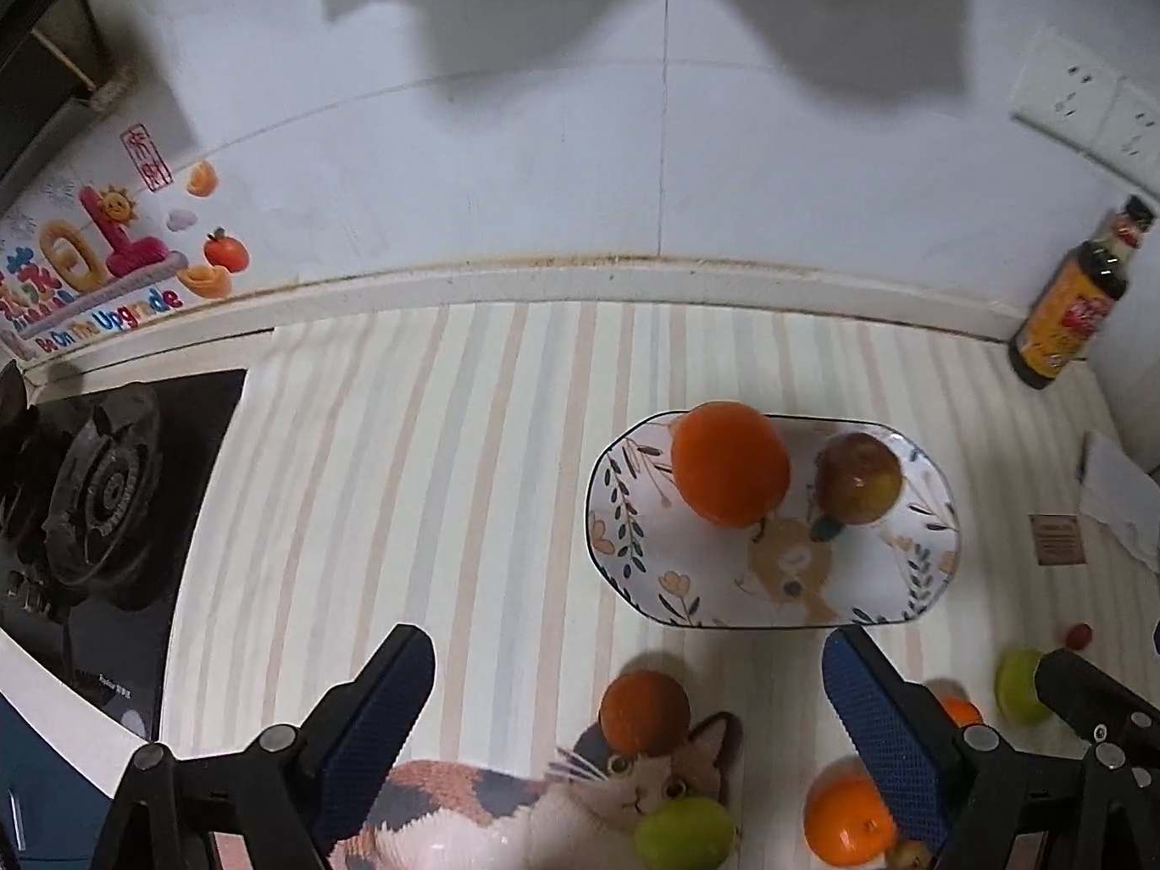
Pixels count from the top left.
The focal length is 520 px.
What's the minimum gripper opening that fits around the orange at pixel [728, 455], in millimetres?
74
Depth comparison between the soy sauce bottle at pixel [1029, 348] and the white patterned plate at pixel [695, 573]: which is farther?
soy sauce bottle
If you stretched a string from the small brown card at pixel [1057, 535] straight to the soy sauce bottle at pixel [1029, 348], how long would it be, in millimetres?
190
